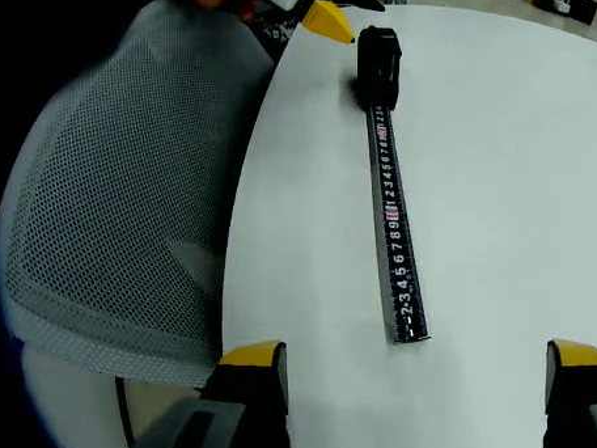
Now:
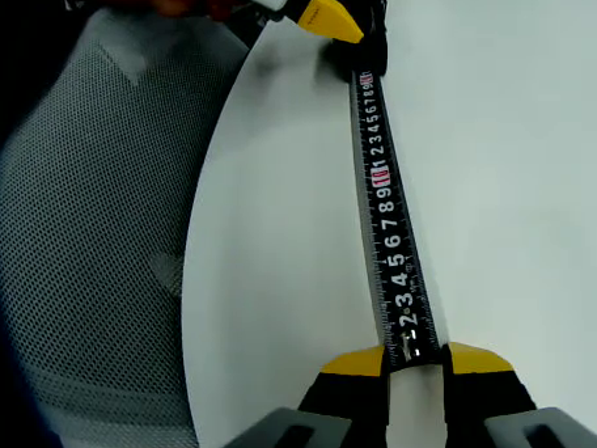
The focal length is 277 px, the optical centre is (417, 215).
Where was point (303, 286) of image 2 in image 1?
[334, 254]
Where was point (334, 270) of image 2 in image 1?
[357, 244]
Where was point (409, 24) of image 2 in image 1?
[414, 63]
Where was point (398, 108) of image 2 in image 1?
[404, 136]
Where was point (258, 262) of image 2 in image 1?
[298, 236]
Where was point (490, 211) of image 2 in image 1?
[464, 213]
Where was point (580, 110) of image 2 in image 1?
[540, 146]
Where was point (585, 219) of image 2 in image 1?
[532, 224]
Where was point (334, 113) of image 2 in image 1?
[354, 136]
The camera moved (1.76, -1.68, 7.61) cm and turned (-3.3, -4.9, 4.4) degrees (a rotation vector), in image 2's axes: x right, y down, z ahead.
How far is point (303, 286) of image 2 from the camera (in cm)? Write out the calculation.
Match in image 1: (334, 254)
Lens distortion: too large to triangulate
Depth by eye ≈ 14.1 cm
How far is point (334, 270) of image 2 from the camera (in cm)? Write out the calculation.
Match in image 1: (357, 244)
Lens distortion: small
With the camera's turn undone = (357, 244) rotated by (3.3, 4.9, -4.4) degrees = (383, 231)
Disparity in x = 383 - 334 = 49 px
Pixels from centre = 383 - 417 = -34 px
Depth = (focal length · move right - pixels from centre · move ahead) / disparity = (277 · 1.76 - (-34) · 7.61) / 49 = (487.52 - (-258.74)) / 49 = 746.26 / 49 = 15.2 cm
